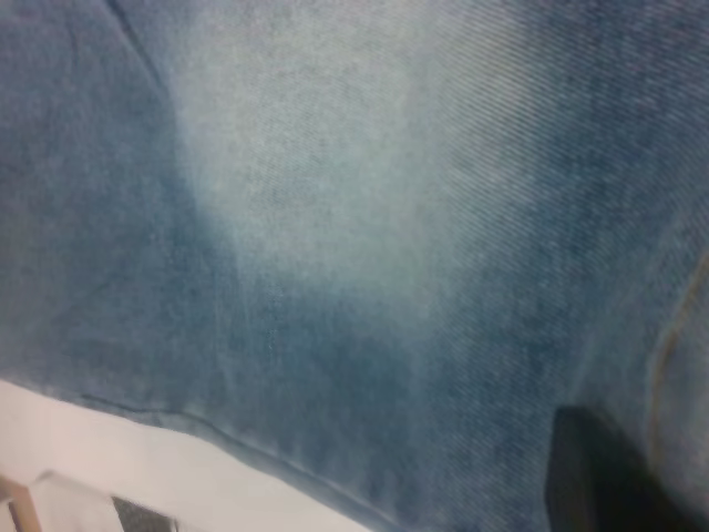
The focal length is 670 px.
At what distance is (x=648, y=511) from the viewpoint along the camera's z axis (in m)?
0.090

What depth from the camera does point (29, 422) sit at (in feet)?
1.448

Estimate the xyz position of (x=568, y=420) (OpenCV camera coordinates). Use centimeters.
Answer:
(3.9, 2.6, 11.9)

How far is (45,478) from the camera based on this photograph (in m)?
0.446

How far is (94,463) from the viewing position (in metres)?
0.396

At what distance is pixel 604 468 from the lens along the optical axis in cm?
10.0

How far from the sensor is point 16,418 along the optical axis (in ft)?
1.487

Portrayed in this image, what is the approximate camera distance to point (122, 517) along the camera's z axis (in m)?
0.390

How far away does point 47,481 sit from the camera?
0.447 metres

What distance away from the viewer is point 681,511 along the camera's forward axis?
3.72 inches
